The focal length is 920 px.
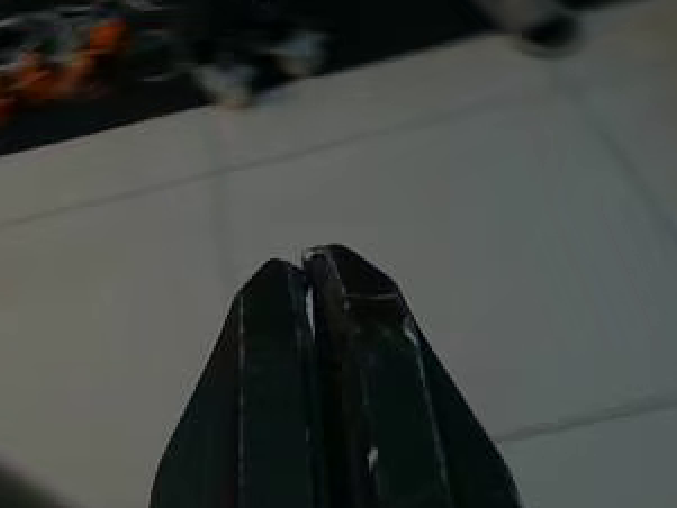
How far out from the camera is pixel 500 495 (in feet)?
0.25

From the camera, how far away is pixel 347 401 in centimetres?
8.0

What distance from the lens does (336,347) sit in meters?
0.09

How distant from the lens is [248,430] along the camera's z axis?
0.252 ft

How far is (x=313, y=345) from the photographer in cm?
8.8

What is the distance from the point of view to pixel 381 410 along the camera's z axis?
7.8 cm
